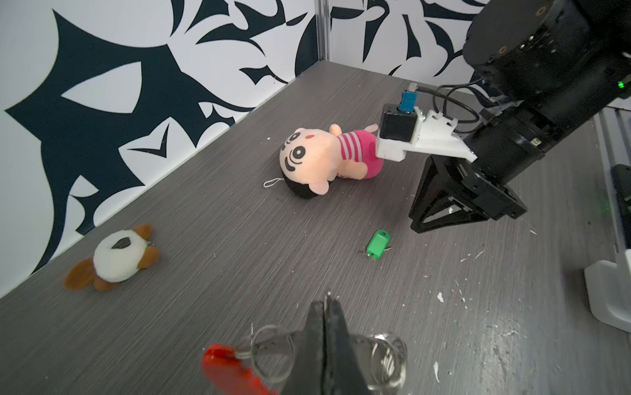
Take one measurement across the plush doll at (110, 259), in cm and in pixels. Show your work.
Actual span ~ 6.4 cm
Edges: (100, 242), (122, 280)
Span in the image = sqrt((122 - 100)**2 + (280 - 242)**2) = 44 px
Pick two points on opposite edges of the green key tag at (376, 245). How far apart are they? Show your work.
Actual span ~ 4.8 cm
Edges: (370, 258), (385, 231)
Span in the image = sqrt((385 - 370)**2 + (258 - 231)**2) = 31 px
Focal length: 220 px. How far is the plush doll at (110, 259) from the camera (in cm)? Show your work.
Distance from the camera = focal length * actual span / span in the image = 220 * 6.4 / 44 = 32.0 cm
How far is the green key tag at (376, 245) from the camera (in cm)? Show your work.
Distance from the camera = focal length * actual span / span in the image = 220 * 4.8 / 31 = 34.1 cm
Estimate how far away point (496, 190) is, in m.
0.200
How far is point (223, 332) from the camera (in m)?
0.274
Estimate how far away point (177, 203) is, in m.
0.403
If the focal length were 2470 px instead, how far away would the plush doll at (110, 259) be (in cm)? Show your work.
Distance from the camera = focal length * actual span / span in the image = 2470 * 6.4 / 44 = 359.3 cm
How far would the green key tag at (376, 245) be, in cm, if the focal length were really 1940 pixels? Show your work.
Distance from the camera = focal length * actual span / span in the image = 1940 * 4.8 / 31 = 300.4 cm
